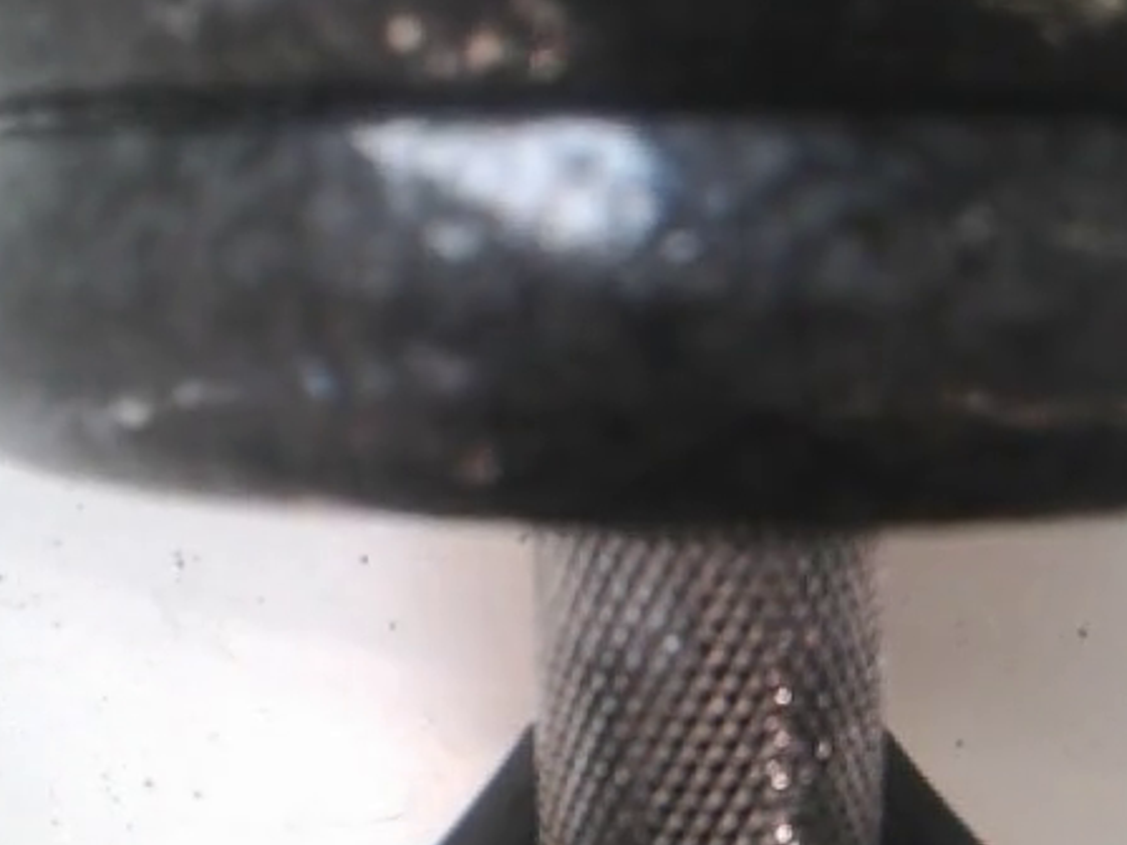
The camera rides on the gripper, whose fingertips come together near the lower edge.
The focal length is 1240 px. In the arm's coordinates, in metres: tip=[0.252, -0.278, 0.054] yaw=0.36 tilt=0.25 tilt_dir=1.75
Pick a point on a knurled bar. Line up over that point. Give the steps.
Knurled bar: at (707, 687)
Where the gripper would land: (703, 809)
Offset right in the picture ≈ -0.003 m
Offset up in the picture ≈ 0.024 m
Picture right, in the arm's axes = (cos(yaw), sin(yaw)) = (cos(0.36), sin(0.36)) = (0.936, 0.352)
Picture up, in the arm's axes = (-sin(yaw), cos(yaw)) = (-0.352, 0.936)
Move = offset right * picture right + offset up * picture up = -0.003 * (0.936, 0.352) + 0.024 * (-0.352, 0.936) = (-0.011, 0.021) m
Goal = tip + move = (0.252, -0.278) + (-0.011, 0.021) = (0.241, -0.257) m
Length of the move = sqrt((-0.011)^2 + 0.021^2) = 0.024 m
Lined up before moving (within 0.02 m)? 0.024 >= 0.02, so no
